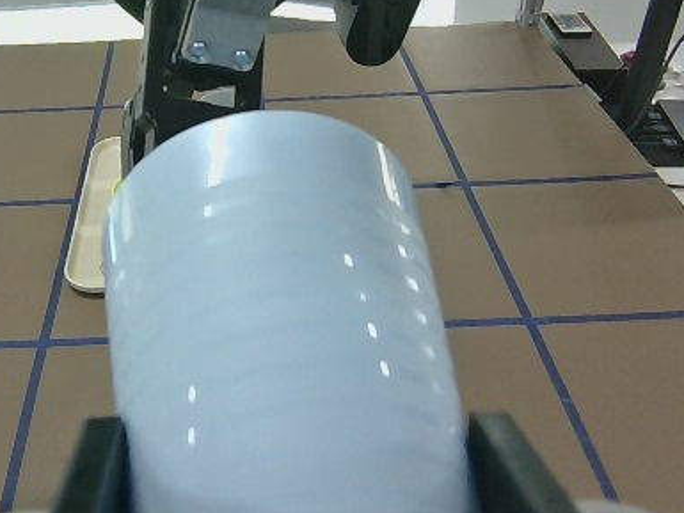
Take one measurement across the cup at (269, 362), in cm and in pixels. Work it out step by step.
Physical size ≈ 6.2 cm
Opposite edges: (114, 386), (446, 335)
Apparent size = sqrt((446 - 114)^2 + (386 - 335)^2) = 336 px
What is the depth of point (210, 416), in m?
0.13
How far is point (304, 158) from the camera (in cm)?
15.7
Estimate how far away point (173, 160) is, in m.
0.17
